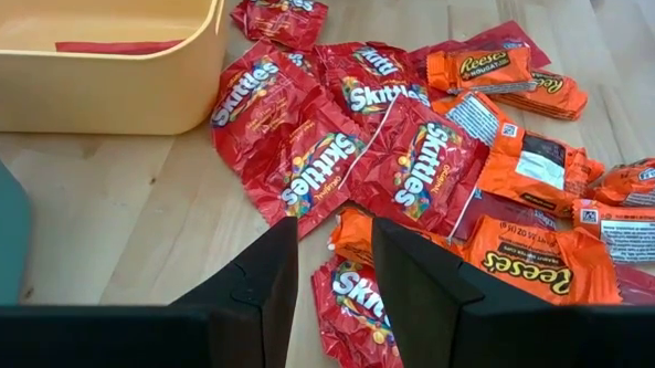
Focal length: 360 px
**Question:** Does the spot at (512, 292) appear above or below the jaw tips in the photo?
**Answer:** below

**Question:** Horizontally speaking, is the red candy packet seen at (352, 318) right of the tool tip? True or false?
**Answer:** true

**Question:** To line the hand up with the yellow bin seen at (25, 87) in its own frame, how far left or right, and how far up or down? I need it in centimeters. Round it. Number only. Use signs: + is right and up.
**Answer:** [-16, 3]

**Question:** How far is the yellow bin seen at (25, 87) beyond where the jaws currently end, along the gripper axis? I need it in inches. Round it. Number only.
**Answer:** 4

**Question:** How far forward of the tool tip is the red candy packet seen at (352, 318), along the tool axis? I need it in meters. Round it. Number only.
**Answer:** 0.04

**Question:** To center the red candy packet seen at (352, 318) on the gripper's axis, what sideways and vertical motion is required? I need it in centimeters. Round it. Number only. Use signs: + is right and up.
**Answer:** [1, -7]

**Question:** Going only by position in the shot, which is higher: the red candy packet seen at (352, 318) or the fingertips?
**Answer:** the fingertips

